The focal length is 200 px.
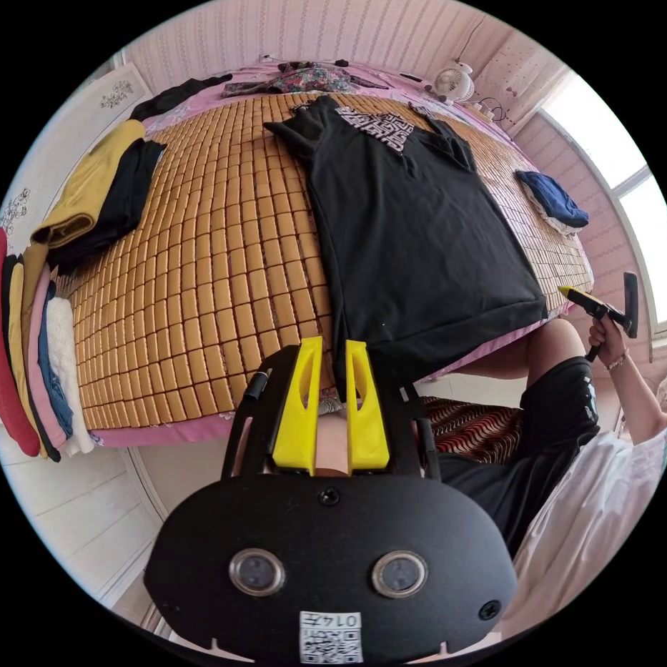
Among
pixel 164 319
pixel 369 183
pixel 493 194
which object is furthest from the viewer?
pixel 493 194

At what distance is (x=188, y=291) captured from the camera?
0.246 m

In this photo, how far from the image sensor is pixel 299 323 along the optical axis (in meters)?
0.256

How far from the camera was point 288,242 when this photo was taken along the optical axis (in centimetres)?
27.4

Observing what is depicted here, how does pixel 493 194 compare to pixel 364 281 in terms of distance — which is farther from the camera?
pixel 493 194

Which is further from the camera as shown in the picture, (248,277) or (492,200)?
(492,200)

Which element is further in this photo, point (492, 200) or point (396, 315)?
point (492, 200)

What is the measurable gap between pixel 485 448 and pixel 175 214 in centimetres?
76.1

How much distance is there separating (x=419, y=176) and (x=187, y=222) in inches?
18.28

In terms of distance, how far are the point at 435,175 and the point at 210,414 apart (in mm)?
633

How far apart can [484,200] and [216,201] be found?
60.2cm

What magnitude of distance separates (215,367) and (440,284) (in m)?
0.353

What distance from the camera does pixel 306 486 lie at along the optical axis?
0.156 feet

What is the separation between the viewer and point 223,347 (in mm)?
243

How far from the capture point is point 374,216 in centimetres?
29.5

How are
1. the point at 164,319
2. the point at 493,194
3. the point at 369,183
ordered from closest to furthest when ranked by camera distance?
the point at 164,319 < the point at 369,183 < the point at 493,194

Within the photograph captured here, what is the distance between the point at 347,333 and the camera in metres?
0.256

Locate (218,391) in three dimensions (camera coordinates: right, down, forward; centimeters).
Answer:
(-15.2, 7.5, 23.4)

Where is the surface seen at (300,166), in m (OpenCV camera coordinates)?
(-0.064, -0.319, 0.307)

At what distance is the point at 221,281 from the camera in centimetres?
25.5

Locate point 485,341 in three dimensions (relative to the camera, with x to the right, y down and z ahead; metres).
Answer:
(0.265, 0.012, 0.291)

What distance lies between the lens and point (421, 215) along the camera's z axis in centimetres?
31.0

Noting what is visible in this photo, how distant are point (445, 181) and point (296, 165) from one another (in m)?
0.334
